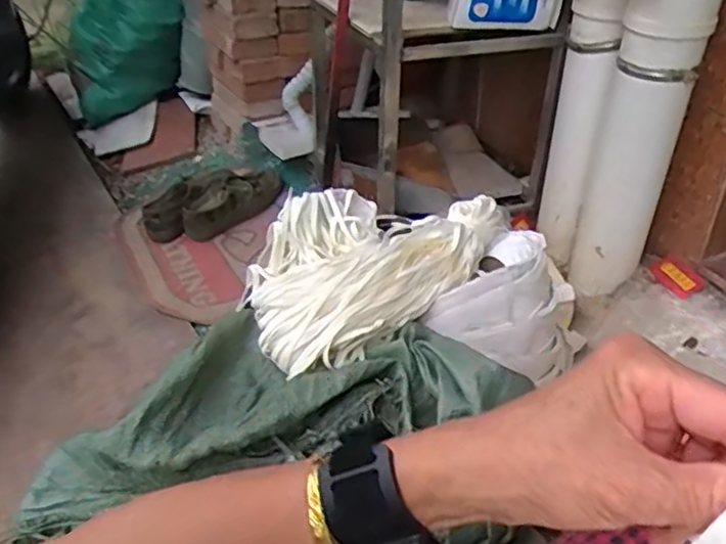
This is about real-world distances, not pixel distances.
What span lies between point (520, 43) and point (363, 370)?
2.598ft

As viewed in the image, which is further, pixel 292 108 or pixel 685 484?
pixel 292 108

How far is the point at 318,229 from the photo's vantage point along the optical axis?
2.774 ft

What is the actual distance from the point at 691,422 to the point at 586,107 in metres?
0.916

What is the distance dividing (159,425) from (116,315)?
0.506 metres

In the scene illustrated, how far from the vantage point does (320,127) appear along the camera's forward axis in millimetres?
1479

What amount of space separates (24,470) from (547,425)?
0.854m

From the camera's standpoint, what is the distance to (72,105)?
1.956 meters

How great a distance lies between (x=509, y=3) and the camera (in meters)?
1.075

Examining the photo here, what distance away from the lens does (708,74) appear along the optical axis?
96.4 centimetres

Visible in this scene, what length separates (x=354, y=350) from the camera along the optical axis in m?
0.772

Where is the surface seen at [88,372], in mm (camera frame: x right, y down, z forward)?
(-454, 167, 1102)

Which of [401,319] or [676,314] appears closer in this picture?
[401,319]

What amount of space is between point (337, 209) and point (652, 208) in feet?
1.737

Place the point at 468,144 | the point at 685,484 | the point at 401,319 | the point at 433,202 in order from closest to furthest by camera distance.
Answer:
1. the point at 685,484
2. the point at 401,319
3. the point at 433,202
4. the point at 468,144

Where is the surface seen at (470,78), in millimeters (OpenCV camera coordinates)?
(236, -425, 1460)

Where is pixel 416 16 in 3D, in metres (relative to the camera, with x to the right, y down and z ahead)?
(0.103, -0.491, 1.281)

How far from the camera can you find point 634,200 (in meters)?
1.040

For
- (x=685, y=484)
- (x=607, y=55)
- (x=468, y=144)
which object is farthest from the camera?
(x=468, y=144)

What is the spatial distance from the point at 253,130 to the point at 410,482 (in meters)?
1.418

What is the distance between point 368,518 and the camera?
0.286 meters

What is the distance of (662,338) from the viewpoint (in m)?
1.018

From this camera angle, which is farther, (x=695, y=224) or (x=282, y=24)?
(x=282, y=24)
